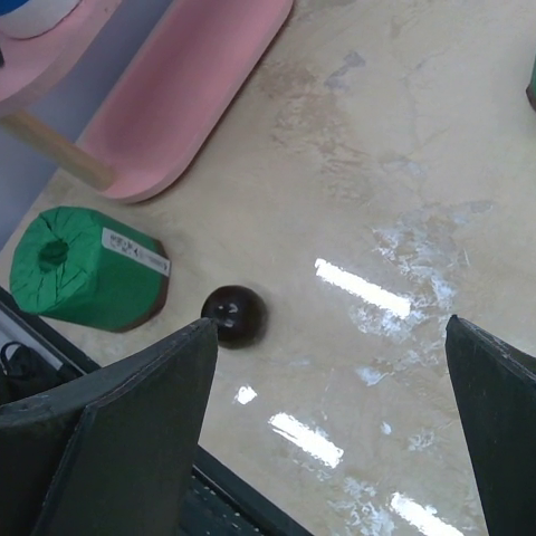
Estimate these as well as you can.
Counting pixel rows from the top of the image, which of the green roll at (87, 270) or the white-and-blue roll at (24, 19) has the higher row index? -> the green roll
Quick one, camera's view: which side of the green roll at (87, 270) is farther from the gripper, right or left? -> left
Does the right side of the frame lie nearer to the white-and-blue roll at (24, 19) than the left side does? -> no
